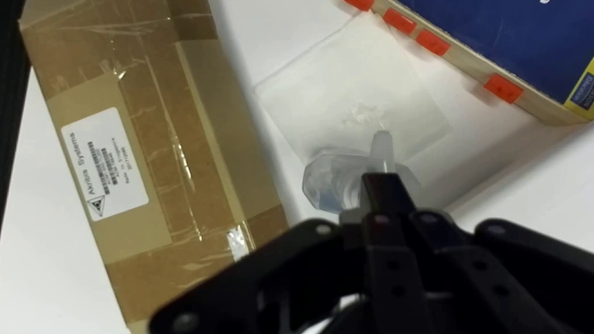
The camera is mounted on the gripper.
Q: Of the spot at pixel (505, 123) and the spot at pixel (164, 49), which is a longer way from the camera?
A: the spot at pixel (505, 123)
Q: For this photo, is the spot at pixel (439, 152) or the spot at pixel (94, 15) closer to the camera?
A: the spot at pixel (94, 15)
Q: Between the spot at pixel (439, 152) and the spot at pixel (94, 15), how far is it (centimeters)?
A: 29.2 centimetres
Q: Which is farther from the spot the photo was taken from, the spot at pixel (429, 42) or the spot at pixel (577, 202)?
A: the spot at pixel (429, 42)
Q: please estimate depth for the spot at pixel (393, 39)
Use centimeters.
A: 35.0 centimetres
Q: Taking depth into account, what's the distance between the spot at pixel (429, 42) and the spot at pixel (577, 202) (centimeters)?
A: 15.8 centimetres
